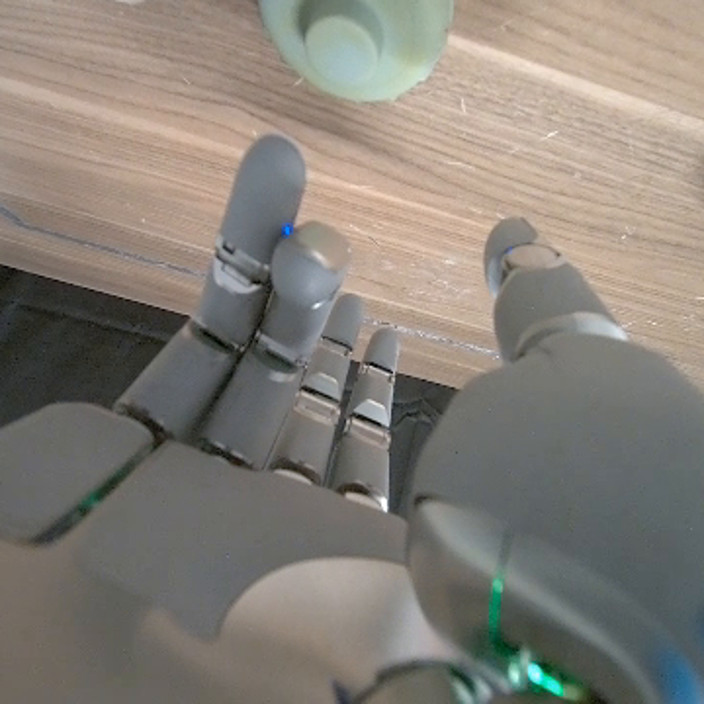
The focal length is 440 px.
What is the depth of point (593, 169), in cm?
20.0
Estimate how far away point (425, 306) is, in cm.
42.4
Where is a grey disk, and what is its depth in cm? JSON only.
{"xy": [354, 36], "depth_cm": 13.4}
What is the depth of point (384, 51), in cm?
14.1
